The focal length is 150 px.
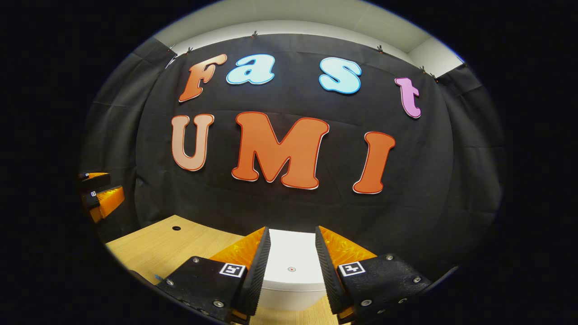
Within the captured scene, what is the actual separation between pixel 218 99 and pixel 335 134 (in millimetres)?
523

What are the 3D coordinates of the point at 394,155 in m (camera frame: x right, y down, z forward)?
(0.459, -0.053, 0.513)

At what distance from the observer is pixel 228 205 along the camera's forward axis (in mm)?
580

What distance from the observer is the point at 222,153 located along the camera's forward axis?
54.7cm

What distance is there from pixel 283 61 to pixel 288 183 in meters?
0.62

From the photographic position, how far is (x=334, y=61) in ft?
1.57

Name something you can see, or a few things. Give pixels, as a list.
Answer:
- bin (289,266)

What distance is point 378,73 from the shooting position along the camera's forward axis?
472 millimetres

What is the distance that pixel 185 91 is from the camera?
1.604 ft

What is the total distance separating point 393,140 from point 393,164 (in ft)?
0.39

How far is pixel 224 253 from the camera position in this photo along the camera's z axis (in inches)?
3.11

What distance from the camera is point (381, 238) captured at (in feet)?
1.85

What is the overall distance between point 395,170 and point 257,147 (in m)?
0.60

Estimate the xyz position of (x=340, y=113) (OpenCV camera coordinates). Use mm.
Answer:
(197, -231, 508)

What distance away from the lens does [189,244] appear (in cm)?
42.8
